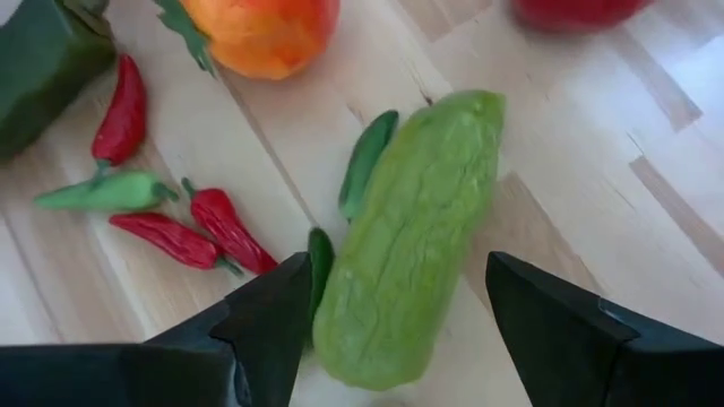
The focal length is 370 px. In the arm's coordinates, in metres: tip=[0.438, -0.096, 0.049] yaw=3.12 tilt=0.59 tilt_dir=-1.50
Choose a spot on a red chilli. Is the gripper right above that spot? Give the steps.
Red chilli: at (215, 215)
Going straight down, the gripper lands at: (399, 272)
Gap right in the picture: about -0.078 m
Gap up in the picture: about 0.027 m
Picture right, in the arm's axes = (cos(yaw), sin(yaw)) = (cos(3.12), sin(3.12)) = (-1.000, 0.022)
Picture up, in the arm's axes = (-sin(yaw), cos(yaw)) = (-0.022, -1.000)
Move = gap right * picture right + gap up * picture up = -0.078 * (-1.000, 0.022) + 0.027 * (-0.022, -1.000) = (0.077, -0.029) m
Goal = tip + move = (0.438, -0.096) + (0.077, -0.029) = (0.515, -0.125) m
Distance to move = sqrt(0.077^2 + (-0.029)^2) = 0.082 m
Lined up (within 0.02 m)? 0.082 >= 0.02, so no
